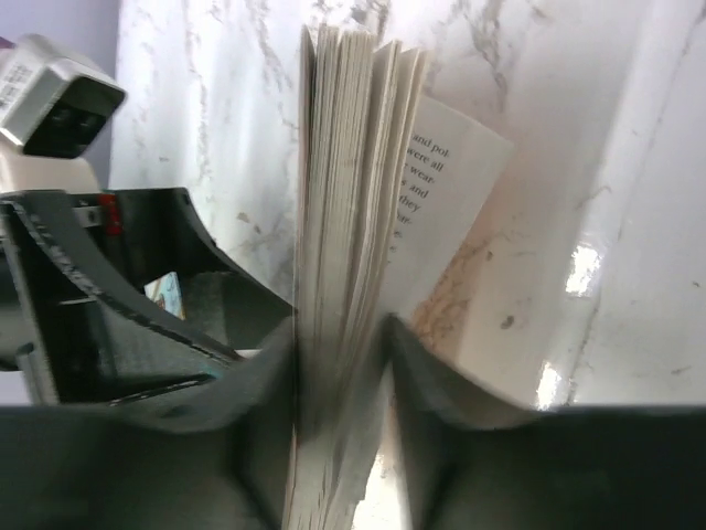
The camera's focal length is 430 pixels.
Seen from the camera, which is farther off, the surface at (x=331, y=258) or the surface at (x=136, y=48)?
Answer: surface at (x=136, y=48)
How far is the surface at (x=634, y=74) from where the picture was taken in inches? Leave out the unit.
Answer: 5.5
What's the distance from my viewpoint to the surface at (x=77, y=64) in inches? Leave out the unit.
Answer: 6.9
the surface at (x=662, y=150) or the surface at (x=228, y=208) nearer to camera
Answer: surface at (x=662, y=150)
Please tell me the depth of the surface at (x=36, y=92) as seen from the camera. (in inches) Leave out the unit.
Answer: 6.6
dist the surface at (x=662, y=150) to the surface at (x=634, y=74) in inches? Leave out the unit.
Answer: 1.1
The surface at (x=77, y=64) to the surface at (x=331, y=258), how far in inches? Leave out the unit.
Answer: 5.7
